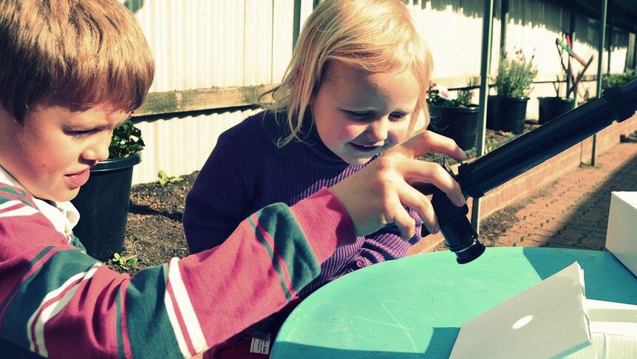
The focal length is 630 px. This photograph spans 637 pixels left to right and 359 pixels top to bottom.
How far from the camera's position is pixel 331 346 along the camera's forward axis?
3.95 feet

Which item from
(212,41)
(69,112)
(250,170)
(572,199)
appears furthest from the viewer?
(572,199)

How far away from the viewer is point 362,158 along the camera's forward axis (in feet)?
5.38

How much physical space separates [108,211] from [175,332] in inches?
93.0

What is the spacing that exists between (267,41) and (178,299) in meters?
4.10

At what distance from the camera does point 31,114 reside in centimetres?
98

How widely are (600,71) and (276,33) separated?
424cm

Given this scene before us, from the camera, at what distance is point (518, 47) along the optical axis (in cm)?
977

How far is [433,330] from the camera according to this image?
1278mm

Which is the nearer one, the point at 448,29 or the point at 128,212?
the point at 128,212

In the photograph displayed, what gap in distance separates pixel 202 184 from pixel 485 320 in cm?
96

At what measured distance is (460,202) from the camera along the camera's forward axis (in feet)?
3.23

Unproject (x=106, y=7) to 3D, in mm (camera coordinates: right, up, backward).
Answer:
(-364, 294, -1074)

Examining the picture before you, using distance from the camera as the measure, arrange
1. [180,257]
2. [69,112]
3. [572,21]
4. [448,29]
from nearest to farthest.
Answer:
1. [69,112]
2. [180,257]
3. [448,29]
4. [572,21]

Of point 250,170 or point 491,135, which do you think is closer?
point 250,170

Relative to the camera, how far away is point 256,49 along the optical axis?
4.67 m

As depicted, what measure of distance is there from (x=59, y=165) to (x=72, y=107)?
0.10 meters

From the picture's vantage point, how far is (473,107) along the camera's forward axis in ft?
20.7

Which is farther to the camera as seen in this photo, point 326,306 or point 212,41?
point 212,41

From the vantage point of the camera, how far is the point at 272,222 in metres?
0.89

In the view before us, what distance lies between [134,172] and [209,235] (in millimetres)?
2289

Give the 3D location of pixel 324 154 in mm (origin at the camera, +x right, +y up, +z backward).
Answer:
(19, 74, -1851)

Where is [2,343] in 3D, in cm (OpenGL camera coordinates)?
(-52, -27, -103)
